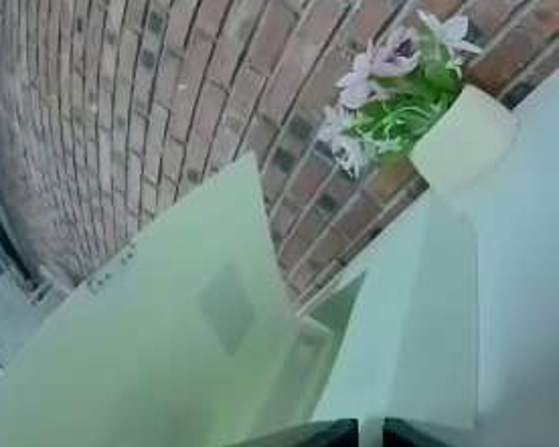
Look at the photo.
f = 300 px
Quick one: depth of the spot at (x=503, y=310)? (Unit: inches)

About 5.4 in.

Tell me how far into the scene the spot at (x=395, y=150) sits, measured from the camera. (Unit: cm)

About 31.8 cm.

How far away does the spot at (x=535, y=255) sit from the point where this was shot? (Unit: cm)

About 14.1 cm.

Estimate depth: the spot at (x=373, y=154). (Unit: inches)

About 13.3 in.

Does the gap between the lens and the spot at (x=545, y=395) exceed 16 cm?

No.

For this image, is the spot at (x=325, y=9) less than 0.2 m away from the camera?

No.

